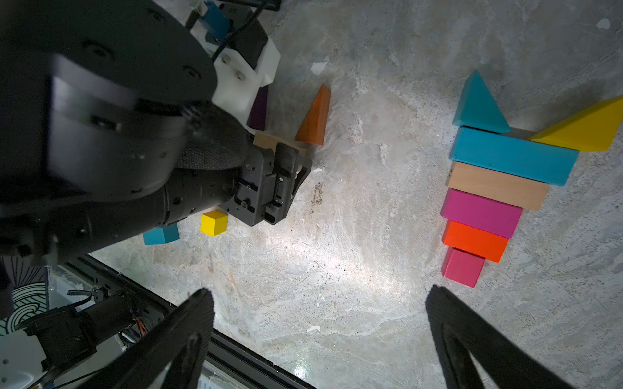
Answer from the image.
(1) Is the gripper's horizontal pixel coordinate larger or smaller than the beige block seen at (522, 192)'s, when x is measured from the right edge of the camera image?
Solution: Larger
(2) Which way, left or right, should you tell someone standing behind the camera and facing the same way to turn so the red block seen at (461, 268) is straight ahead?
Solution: Right
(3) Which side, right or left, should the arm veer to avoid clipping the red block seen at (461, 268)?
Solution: Left
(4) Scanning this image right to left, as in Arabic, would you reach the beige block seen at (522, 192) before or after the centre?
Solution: Before
